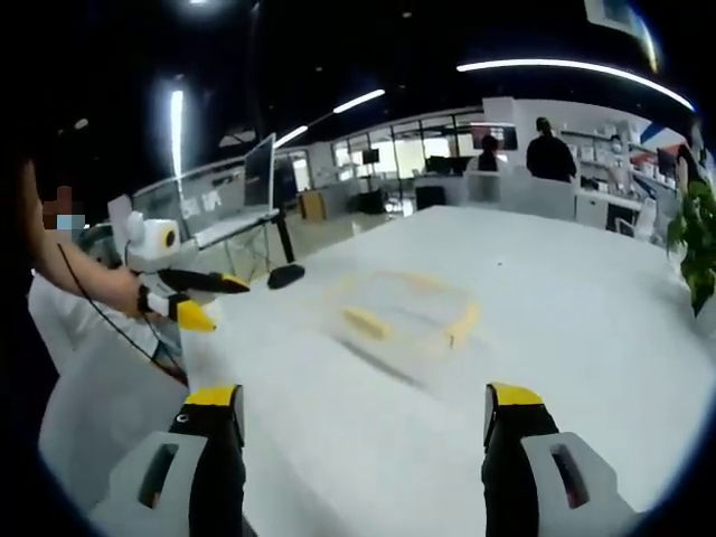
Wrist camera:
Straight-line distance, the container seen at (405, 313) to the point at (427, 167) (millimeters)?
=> 5083 mm.
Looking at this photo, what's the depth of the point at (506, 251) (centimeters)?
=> 52.4 cm.
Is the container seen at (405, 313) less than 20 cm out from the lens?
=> No.
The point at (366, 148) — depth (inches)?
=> 196.5 in.
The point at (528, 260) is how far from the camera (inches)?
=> 18.0 in.
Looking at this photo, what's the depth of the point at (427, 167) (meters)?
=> 4.619 m.
